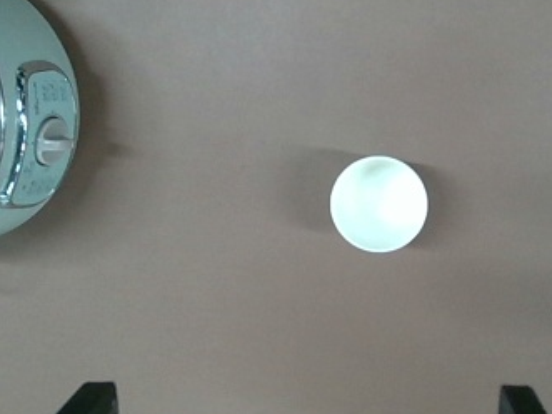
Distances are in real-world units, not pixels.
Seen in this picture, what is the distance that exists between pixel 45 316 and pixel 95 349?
5.9 centimetres

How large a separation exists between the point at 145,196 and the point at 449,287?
0.298m

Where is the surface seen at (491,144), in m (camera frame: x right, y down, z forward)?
(0.194, -0.056, 0.563)

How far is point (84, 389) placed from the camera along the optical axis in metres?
0.158

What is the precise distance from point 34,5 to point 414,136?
0.373m

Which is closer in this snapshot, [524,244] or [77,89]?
[524,244]

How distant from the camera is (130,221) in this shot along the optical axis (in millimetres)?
637

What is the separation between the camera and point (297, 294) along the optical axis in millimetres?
620

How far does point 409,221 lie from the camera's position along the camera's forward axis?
50.7 cm

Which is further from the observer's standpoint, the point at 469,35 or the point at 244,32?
the point at 244,32

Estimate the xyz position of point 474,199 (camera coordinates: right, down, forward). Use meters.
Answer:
(0.181, -0.007, 0.574)

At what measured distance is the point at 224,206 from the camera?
618 mm

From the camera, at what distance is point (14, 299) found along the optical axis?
26.49 inches

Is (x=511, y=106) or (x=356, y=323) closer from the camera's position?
(x=511, y=106)

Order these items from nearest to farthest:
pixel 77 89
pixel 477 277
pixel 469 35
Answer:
pixel 469 35
pixel 477 277
pixel 77 89

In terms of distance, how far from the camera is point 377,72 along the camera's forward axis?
0.571 meters

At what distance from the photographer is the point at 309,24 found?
22.61 inches

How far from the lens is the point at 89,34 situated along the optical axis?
2.010ft

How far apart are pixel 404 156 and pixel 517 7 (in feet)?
0.539

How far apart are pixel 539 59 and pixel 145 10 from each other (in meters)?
0.358

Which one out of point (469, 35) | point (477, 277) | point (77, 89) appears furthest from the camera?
point (77, 89)

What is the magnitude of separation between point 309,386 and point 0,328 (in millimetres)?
313

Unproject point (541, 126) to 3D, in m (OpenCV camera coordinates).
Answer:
(0.237, -0.072, 0.553)
